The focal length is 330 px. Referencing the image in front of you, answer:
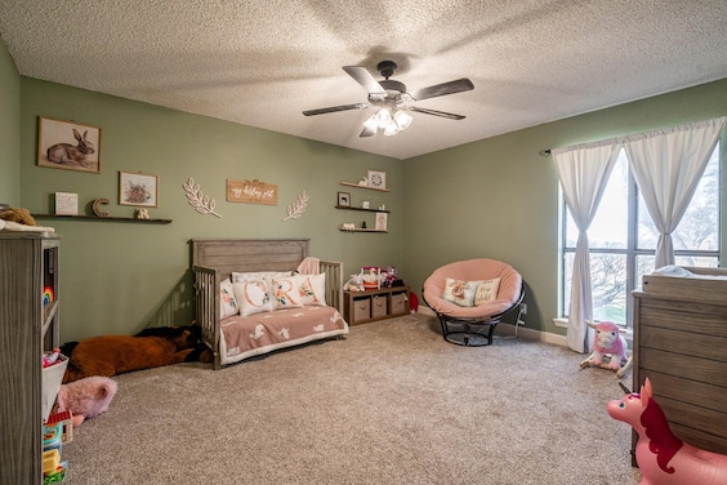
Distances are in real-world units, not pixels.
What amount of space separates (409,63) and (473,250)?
8.63ft

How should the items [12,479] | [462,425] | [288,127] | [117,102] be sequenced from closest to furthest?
[12,479] → [462,425] → [117,102] → [288,127]

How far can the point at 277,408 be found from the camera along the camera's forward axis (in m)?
2.14

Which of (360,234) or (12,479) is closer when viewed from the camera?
(12,479)

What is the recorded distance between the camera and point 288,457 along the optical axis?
165 centimetres

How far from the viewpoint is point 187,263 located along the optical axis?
3487 mm

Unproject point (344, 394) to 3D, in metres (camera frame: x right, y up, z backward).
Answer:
(-0.13, -1.08, -2.34)

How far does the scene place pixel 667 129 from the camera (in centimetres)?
290

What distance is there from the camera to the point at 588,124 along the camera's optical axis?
3408 mm

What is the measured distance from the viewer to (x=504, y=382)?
2.55 metres

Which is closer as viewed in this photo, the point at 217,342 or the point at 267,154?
the point at 217,342

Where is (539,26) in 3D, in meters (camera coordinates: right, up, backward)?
(1.06, 1.30, -2.06)

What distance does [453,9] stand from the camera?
191cm

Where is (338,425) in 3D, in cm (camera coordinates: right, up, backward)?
(-15, -108, -194)

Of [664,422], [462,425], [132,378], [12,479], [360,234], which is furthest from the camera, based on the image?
[360,234]

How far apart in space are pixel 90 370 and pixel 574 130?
489cm

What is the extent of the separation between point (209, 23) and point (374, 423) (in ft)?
8.48

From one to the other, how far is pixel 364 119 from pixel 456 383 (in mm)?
2734

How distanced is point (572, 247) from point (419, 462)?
3002mm

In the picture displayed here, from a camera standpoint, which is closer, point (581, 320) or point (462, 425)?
point (462, 425)

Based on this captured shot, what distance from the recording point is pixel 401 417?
2.02 metres

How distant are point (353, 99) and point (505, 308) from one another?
8.22ft

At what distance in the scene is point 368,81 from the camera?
216 cm
